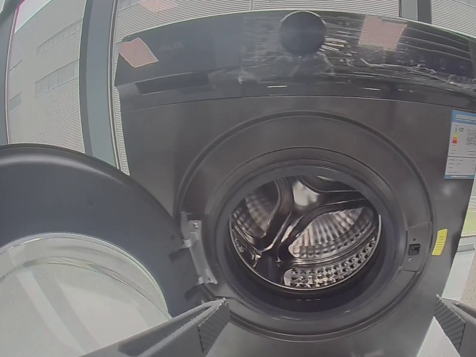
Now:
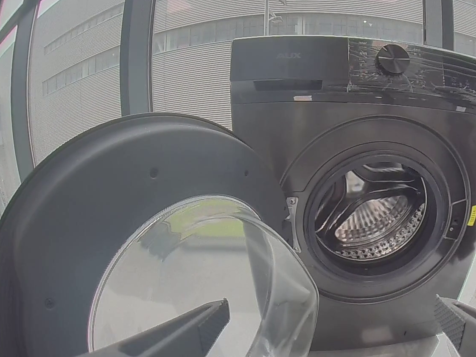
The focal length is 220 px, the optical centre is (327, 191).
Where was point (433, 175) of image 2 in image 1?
[380, 192]
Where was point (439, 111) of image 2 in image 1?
[381, 102]
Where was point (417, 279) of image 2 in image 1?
[369, 316]
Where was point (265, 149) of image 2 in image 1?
[157, 164]
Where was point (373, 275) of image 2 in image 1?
[310, 311]
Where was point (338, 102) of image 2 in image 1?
[233, 98]
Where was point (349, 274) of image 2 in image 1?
[280, 310]
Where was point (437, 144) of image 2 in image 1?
[380, 148]
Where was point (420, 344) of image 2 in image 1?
out of view
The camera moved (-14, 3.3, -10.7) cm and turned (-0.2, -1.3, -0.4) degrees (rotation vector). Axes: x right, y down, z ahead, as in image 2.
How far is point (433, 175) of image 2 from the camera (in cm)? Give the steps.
In image 1: (380, 192)
Lens distortion: too large to triangulate
Depth by eye ~ 44.4 cm
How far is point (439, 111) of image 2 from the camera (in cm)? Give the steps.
In image 1: (381, 102)
Lens distortion: too large to triangulate
Depth by eye ~ 39.1 cm
